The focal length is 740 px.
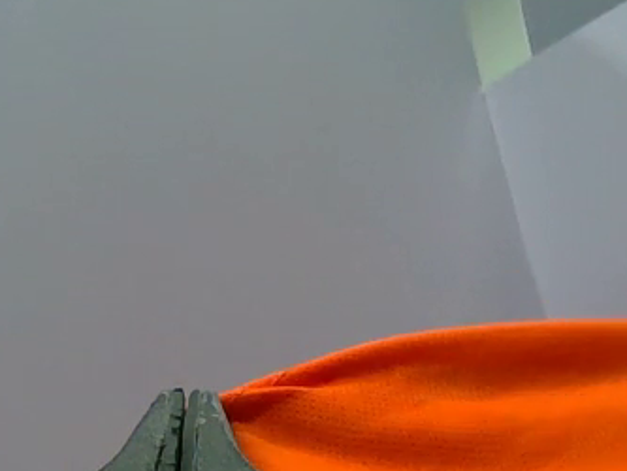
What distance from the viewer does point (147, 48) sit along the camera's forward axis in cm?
79.4

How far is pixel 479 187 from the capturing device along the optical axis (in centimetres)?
93.9

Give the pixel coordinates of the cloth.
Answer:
(520, 445)

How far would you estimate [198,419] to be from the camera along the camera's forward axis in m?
0.12

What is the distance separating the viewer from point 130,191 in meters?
0.76

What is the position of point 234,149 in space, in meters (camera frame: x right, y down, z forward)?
(-0.089, -0.094, 0.816)

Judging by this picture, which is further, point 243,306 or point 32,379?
point 243,306

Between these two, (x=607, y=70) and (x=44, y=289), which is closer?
(x=44, y=289)

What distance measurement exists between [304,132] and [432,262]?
21.7cm

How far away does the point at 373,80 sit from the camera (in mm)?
902

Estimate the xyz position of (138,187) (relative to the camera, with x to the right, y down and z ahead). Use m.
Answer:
(-0.185, -0.051, 0.765)

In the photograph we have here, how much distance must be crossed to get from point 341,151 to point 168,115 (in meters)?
0.21

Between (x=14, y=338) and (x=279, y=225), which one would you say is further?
(x=279, y=225)

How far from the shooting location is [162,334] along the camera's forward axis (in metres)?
0.75

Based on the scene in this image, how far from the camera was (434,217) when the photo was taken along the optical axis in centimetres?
90.5

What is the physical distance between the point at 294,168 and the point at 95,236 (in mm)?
239

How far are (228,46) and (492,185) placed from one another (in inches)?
14.53

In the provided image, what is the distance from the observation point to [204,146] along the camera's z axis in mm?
803
